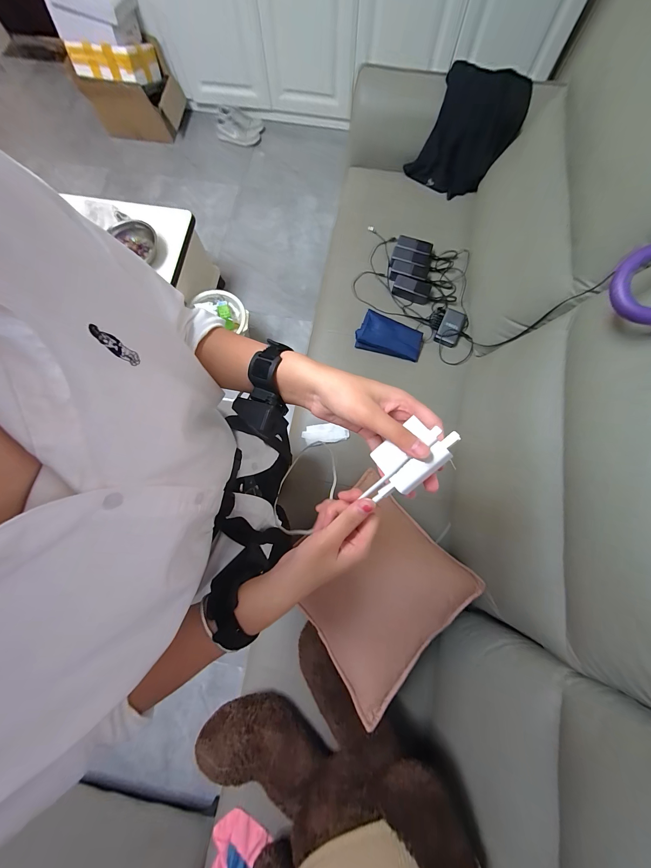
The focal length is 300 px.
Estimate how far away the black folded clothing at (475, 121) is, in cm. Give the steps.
Opposite edges: (510, 69), (448, 200)
True size ≈ 52.4 cm
Size in pixels = √((510 - 448)² + (200 - 69)²) = 145 px
Depth = focal length × true size / size in pixels = 300 × 52.4 / 145 = 108.4 cm
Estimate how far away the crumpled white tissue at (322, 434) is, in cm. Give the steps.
Opposite edges: (301, 436), (348, 431)
True size ≈ 15.6 cm
Size in pixels = √((348 - 301)² + (436 - 431)²) = 47 px
Depth = focal length × true size / size in pixels = 300 × 15.6 / 47 = 99.6 cm
